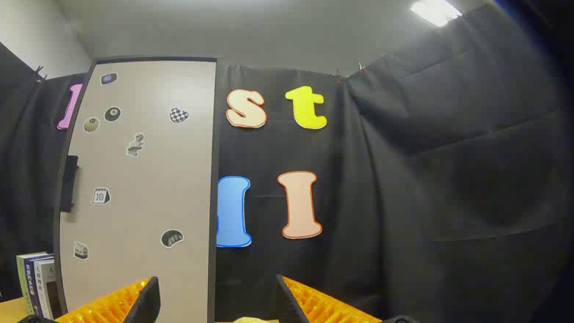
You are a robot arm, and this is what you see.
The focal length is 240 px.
### Say how far the shoe cabinet at (140, 199) is from the spot at pixel (148, 189).
[a] 1.7 cm [b] 3.1 cm
b

### Tell which is farther away: the shoe cabinet at (140, 199) or the spot at pixel (121, 72).
[a] the shoe cabinet at (140, 199) [b] the spot at pixel (121, 72)
b

### How far into the scene is the spot at pixel (196, 212), counting from the camera?
[a] 23.1 cm [b] 47.2 cm [c] 96.4 cm
b

### Depth estimate for the spot at pixel (95, 265), please.
[a] 56.3 cm [b] 34.9 cm
b

### How far is the spot at pixel (299, 263) away from the spot at pixel (188, 232)?
[a] 115.0 cm [b] 66.9 cm
b

### how far is the spot at pixel (196, 212) from the spot at pixel (95, 265) in real life
[a] 28.0 cm [b] 58.2 cm [c] 40.4 cm
a

